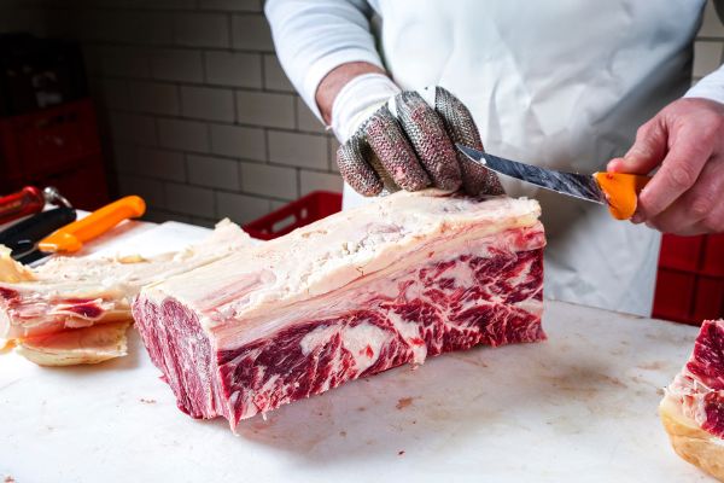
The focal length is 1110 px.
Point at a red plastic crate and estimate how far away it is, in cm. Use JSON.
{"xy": [295, 215], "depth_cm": 160.7}
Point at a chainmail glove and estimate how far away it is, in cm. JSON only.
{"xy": [410, 144], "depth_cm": 91.9}
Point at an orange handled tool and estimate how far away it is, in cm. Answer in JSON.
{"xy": [93, 225], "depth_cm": 117.0}
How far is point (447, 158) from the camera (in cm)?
90.8
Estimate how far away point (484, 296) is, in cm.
93.3
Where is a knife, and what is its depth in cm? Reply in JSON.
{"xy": [571, 182], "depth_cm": 87.6}
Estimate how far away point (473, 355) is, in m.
0.931
